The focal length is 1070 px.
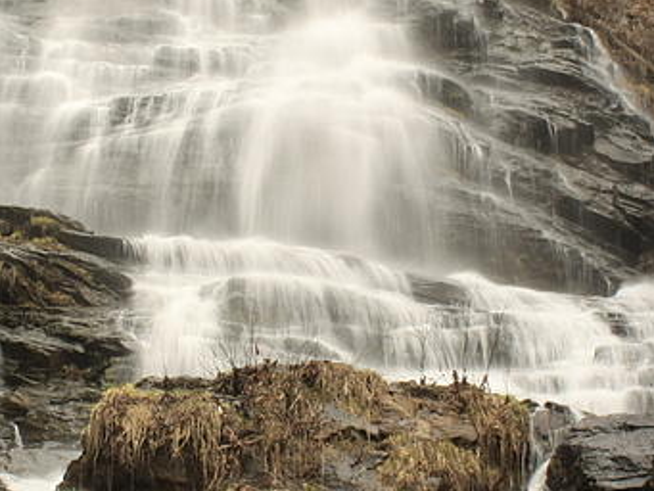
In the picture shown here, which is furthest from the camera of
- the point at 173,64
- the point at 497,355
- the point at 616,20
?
the point at 616,20

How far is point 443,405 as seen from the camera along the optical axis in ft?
25.3

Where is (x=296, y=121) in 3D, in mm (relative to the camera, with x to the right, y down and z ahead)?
(-434, -1695, 14639)

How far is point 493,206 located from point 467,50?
167 inches

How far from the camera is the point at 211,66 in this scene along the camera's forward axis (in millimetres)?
16224

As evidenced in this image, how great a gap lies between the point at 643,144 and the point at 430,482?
10.5 metres

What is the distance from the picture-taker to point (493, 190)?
569 inches

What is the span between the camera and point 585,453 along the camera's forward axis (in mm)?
7211

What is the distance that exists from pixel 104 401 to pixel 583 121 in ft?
35.3

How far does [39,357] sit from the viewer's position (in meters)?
9.33

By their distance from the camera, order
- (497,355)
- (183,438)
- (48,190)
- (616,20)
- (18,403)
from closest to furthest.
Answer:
(183,438)
(18,403)
(497,355)
(48,190)
(616,20)

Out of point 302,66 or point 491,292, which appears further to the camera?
point 302,66

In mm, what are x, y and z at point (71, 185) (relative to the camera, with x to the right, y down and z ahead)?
(-3274, -775, 13501)

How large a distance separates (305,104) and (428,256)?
9.51 ft

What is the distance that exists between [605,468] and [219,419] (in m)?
2.47

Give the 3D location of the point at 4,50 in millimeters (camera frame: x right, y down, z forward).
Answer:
(-4867, -2941, 15719)

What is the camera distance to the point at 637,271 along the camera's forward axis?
14.3 metres

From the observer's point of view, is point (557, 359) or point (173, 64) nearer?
point (557, 359)

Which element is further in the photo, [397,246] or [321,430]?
[397,246]

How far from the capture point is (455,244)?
1371 centimetres

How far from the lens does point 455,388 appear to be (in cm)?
787

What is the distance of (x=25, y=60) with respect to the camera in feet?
51.0

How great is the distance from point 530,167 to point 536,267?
6.41ft
